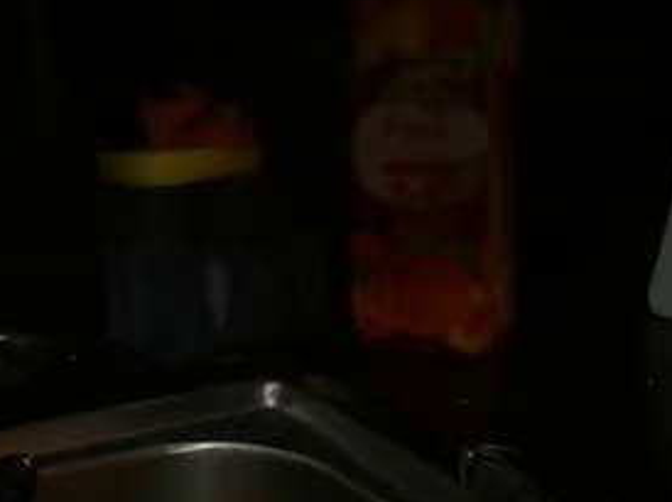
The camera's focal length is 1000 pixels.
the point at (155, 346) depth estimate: 22.8 inches
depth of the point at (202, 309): 22.7 inches
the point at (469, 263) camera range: 22.0 inches
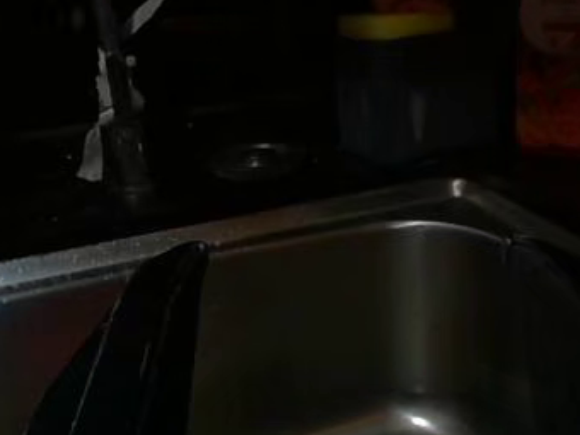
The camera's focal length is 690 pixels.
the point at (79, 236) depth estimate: 20.2 inches
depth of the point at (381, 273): 21.3 inches
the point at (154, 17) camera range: 21.2 inches
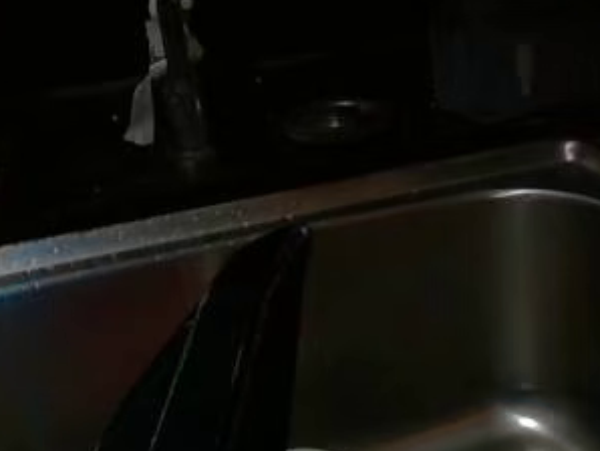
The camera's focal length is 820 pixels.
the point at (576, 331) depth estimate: 20.6 inches
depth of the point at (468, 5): 21.3 inches
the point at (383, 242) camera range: 20.8 inches
